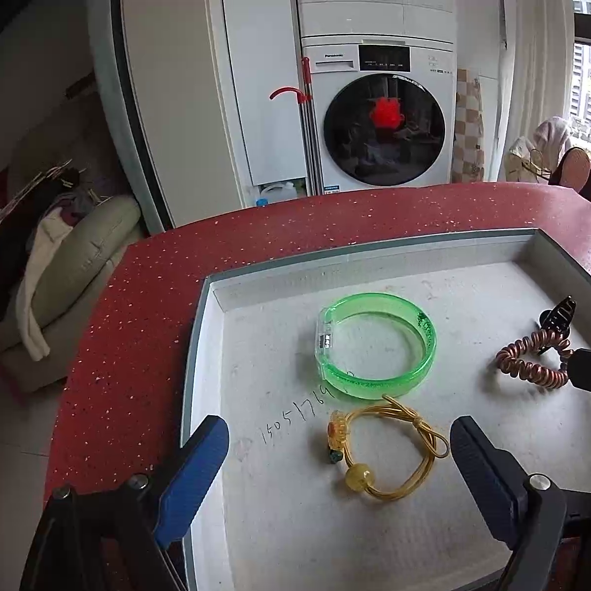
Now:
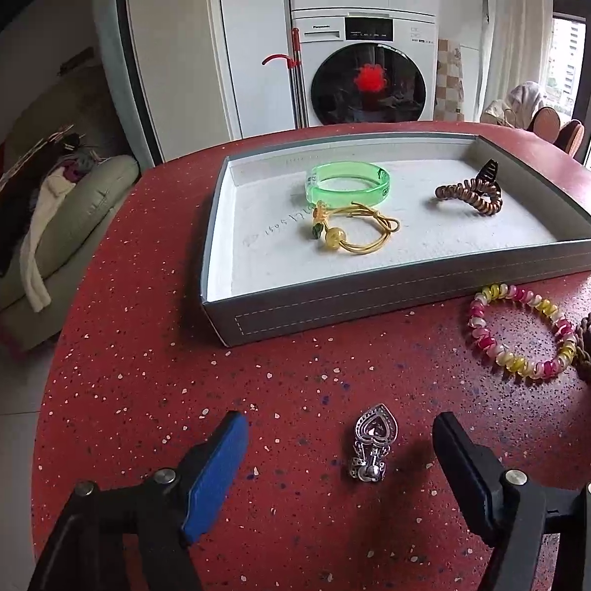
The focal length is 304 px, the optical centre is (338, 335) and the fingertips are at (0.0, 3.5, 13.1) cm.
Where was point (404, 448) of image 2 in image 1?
out of view
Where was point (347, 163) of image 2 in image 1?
[374, 295]
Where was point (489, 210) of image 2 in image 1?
[558, 382]
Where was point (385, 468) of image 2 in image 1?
out of view
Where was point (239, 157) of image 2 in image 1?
[226, 276]
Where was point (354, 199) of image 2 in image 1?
[387, 392]
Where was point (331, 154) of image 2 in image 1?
[352, 269]
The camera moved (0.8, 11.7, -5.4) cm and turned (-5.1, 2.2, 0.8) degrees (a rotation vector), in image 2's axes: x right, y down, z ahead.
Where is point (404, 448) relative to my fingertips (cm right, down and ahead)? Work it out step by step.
Match in image 1: out of view, so can't triangulate
Estimated depth ~ 12.2 cm
Right of the camera ~ 2.8 cm
Down from the camera ~ 4.9 cm
From the fingertips = (right, down, depth) - fingertips = (2.8, 4.9, 12.2) - (0.0, 3.5, 13.1) = (2.8, 1.4, -0.9) cm
Between the fingers? maybe
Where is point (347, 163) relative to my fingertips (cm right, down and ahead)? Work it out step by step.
Match in image 1: (374, 295)
Lens distortion: too large to triangulate
Estimated depth ~ 25.2 cm
Right of the camera ~ 0.8 cm
Down from the camera ~ -16.0 cm
From the fingertips = (right, down, depth) - fingertips = (0.8, -16.0, 25.2) - (0.0, 3.5, 13.1) = (0.8, -19.5, 12.1) cm
Between the fingers? no
